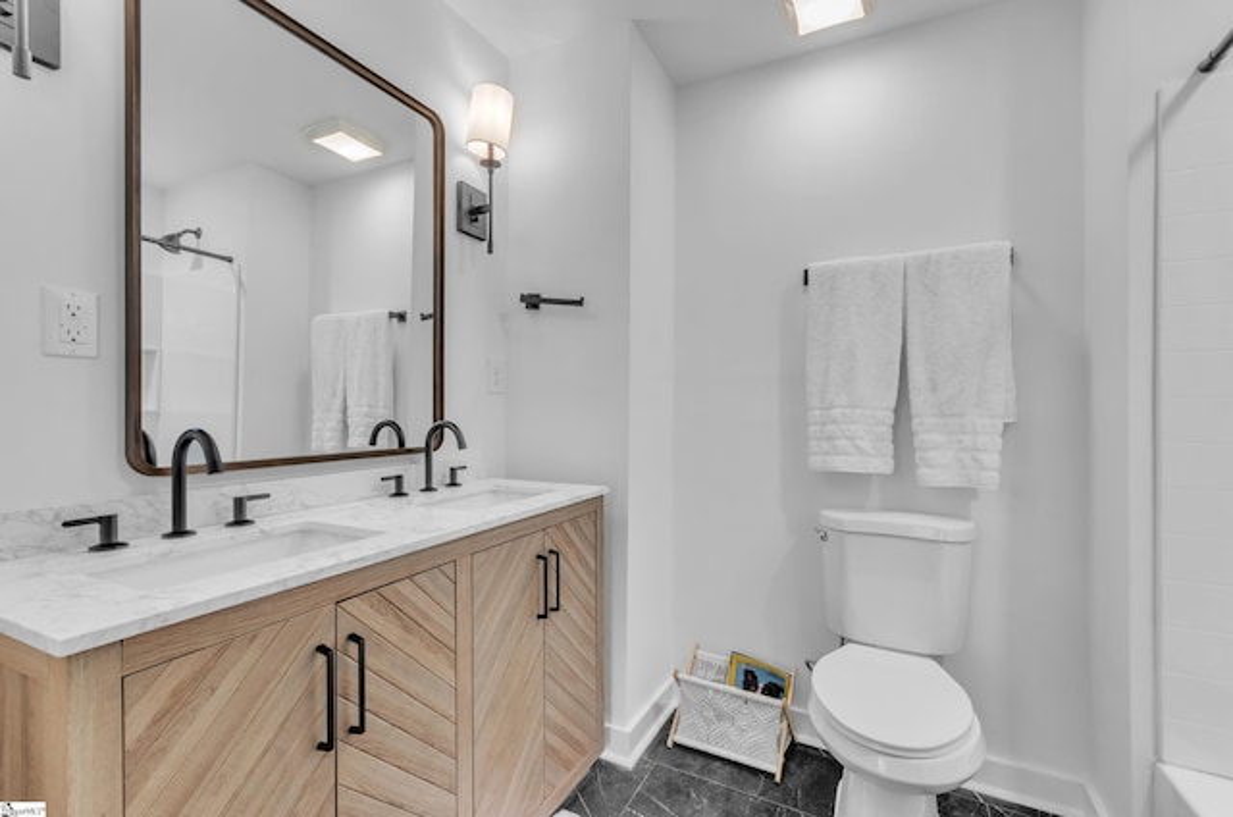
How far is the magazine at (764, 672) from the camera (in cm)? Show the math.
Edges: (728, 666), (792, 689)
True size ≈ 24.6 cm
Size in the image = √((792 - 728)² + (689 - 666)²) = 68 px
Focal length ≈ 560 px
Distance from the camera = focal length · true size / size in the image = 560 · 24.6 / 68 = 202.6 cm
